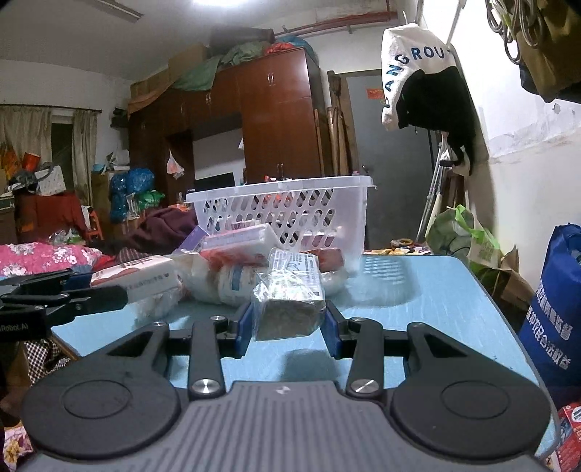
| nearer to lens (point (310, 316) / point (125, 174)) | Point (310, 316) |
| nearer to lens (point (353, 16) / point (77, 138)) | Point (353, 16) |
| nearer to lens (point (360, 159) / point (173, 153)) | Point (360, 159) |
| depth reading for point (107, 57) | 249 cm |
